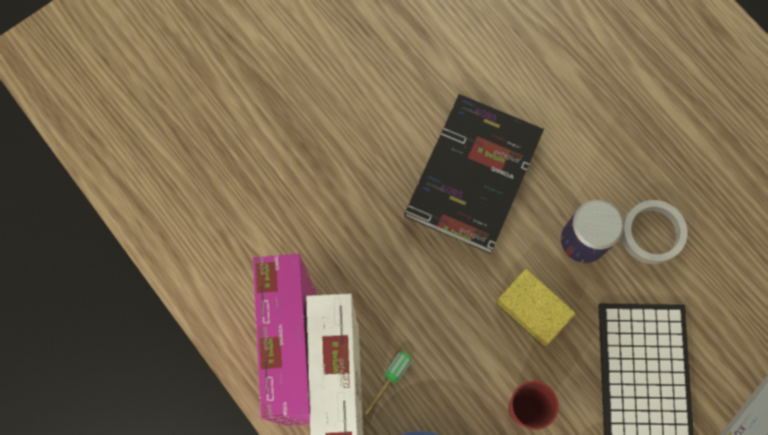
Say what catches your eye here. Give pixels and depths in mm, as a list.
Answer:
- box [283, 337]: 1124 mm
- book [474, 173]: 1454 mm

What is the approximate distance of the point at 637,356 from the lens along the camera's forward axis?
1.392 meters

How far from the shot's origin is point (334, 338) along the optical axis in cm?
112.5

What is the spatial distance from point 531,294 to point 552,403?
6.67 inches

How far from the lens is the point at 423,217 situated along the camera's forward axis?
4.714 ft

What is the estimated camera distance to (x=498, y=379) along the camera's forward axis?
1.401 meters

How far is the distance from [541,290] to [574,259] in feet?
0.278

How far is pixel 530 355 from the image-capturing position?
141.0 cm

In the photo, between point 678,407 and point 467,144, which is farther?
point 467,144

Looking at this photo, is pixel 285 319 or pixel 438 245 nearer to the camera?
pixel 285 319

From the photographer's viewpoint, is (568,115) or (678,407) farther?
(568,115)

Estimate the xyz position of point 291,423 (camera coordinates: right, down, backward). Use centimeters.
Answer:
(-13.1, 29.1, -131.1)

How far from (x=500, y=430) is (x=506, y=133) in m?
0.459

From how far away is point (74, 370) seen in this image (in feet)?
6.610

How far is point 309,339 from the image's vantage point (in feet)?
3.692

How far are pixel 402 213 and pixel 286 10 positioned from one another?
0.400 m

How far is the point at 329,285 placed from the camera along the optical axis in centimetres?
143.8

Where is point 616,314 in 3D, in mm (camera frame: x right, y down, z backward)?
(352, 148, -1408)
